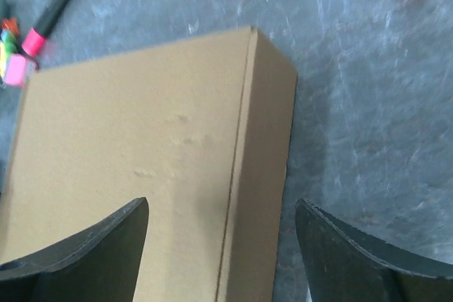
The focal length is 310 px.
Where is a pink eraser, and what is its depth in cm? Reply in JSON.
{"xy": [21, 66], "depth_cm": 41.9}
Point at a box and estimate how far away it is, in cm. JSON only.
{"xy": [179, 125], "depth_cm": 18.6}
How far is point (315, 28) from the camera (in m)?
0.214
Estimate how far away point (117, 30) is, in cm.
34.2
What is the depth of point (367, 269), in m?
0.076
